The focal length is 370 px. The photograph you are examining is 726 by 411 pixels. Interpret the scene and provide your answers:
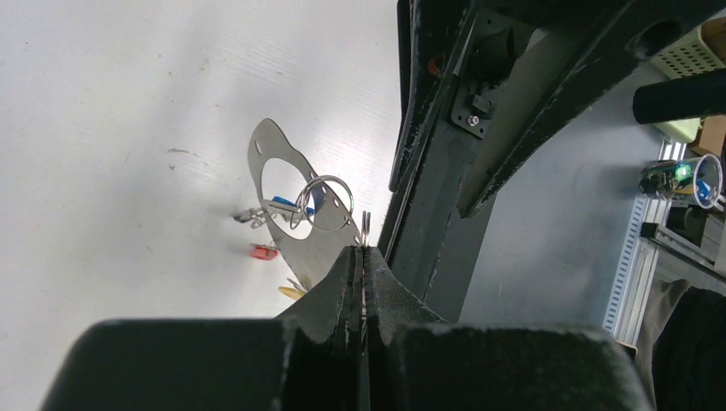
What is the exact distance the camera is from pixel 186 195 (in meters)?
0.351

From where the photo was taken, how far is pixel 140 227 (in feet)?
1.102

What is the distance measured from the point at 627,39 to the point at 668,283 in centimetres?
107.1

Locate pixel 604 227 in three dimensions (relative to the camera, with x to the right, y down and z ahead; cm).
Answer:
(41.7, 3.3, 64.9)

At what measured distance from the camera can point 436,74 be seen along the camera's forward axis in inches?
4.27

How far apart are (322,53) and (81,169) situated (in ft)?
0.828

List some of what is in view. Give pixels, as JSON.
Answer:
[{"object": "keyring", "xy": [365, 223]}, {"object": "flat silver plate", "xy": [267, 151]}, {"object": "small split ring", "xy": [340, 184]}]

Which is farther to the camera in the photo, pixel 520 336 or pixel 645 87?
pixel 645 87

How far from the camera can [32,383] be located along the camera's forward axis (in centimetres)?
30.8

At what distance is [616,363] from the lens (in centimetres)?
3.1

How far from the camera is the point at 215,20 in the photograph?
35.3 centimetres

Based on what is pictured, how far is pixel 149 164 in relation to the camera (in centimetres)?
33.6

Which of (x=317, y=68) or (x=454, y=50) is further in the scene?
(x=317, y=68)

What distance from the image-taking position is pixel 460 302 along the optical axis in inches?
19.97

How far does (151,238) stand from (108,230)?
1.37 inches

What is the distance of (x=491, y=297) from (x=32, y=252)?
0.519 metres

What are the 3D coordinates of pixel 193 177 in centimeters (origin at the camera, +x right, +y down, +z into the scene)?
(-16.6, -2.9, 35.3)

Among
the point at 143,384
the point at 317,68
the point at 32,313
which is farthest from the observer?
the point at 317,68
